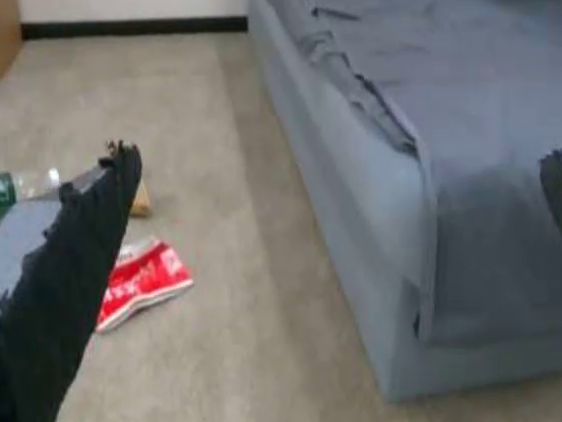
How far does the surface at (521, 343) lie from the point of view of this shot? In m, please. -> 0.705
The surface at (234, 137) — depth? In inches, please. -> 52.2
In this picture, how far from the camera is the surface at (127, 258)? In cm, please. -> 86.3
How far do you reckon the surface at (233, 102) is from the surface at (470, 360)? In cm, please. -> 96.4
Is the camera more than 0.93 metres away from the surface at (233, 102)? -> Yes.
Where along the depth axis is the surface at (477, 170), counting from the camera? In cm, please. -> 55.7
